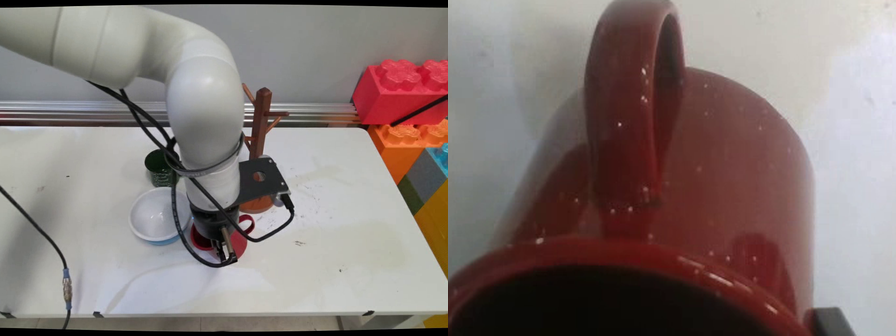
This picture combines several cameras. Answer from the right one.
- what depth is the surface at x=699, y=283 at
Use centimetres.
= 13.6
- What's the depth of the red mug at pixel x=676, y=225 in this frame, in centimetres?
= 14.4
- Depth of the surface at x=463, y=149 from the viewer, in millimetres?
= 287
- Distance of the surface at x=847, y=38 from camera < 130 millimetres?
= No
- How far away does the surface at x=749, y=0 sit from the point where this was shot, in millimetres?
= 277
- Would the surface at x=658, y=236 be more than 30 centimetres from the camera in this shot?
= No
